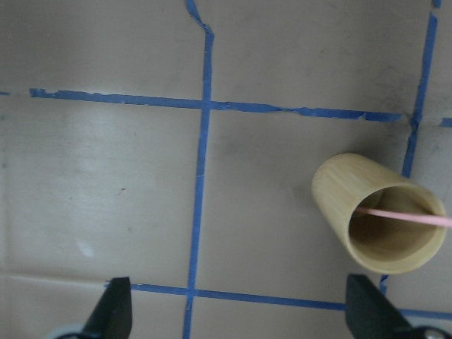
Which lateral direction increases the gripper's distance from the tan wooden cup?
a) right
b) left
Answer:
b
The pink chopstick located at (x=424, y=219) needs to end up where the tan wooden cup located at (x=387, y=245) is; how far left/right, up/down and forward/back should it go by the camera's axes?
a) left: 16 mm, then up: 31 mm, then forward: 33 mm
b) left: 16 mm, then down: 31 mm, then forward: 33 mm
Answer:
b
